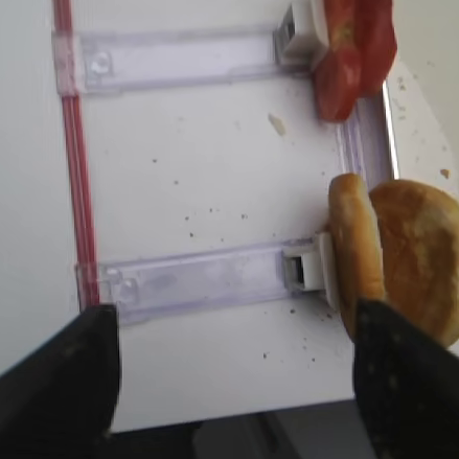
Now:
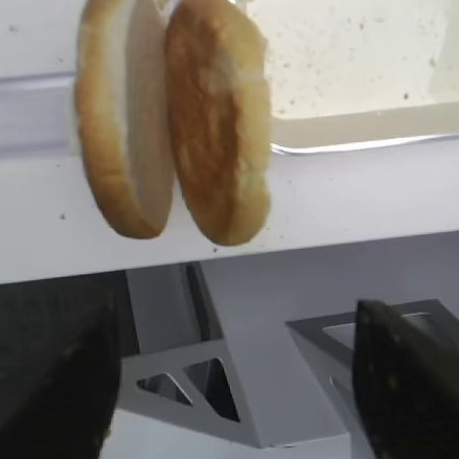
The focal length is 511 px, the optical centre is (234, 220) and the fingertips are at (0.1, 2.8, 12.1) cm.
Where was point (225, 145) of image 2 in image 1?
[436, 266]
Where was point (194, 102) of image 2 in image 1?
[396, 247]
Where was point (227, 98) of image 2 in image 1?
[438, 233]
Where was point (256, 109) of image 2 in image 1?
out of view
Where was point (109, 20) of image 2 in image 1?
[358, 190]
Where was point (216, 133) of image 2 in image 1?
[424, 261]
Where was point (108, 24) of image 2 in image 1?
[358, 193]
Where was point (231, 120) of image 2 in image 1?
[445, 245]
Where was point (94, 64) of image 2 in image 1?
[359, 212]
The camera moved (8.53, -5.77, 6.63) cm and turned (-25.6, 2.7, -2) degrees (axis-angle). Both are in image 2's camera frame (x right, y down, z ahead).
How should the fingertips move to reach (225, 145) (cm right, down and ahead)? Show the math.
In image 1: (436, 266)
Lens distortion: small
With the camera's turn undone = (436, 266) rotated by (25.6, -2.7, 2) degrees = (422, 38)
Parallax in x = 422 - 225 = 197 px
Pixels from centre = 422 - 234 = 188 px
Depth = (focal length * move right - pixels from centre * move ahead) / parallax = (511 * 8.53 - 188 * 6.63) / 197 = (4358.83 - 1246.44) / 197 = 3112.39 / 197 = 15.8 cm
Right of the camera = (x - centre x) * depth / focal length = (225 - 234) * 15.8 / 511 = -0.3 cm
Down from the camera = (y - centre y) * depth / focal length = (145 - 220) * 15.8 / 511 = -2.3 cm
From the fingertips = (right, down, depth) - fingertips = (-0.3, -2.3, 15.8) - (0.1, 2.8, 12.1) = (-0.4, -5.1, 3.7) cm
Would the fingertips close on that exact spot? no
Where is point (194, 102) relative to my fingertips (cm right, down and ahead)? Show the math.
In image 1: (396, 247)
Lens distortion: small
With the camera's turn undone = (396, 247) rotated by (25.6, -2.7, 2) degrees = (384, 15)
Parallax in x = 384 - 194 = 190 px
Pixels from centre = 384 - 234 = 150 px
Depth = (focal length * move right - pixels from centre * move ahead) / parallax = (511 * 8.53 - 150 * 6.63) / 190 = (4358.83 - 994.5) / 190 = 3364.33 / 190 = 17.7 cm
Right of the camera = (x - centre x) * depth / focal length = (194 - 234) * 17.7 / 511 = -1.4 cm
Down from the camera = (y - centre y) * depth / focal length = (102 - 220) * 17.7 / 511 = -4.1 cm
From the fingertips = (right, down, depth) - fingertips = (-1.4, -4.1, 17.7) - (0.1, 2.8, 12.1) = (-1.5, -6.9, 5.6) cm
Would the fingertips close on that exact spot? no
